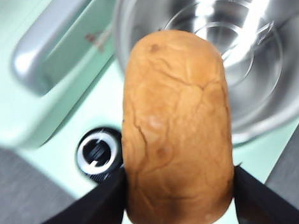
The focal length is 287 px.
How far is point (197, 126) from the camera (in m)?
0.107
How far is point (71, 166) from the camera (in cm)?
26.2
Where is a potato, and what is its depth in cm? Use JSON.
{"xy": [179, 131], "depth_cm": 10.5}
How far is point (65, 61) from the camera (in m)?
0.244
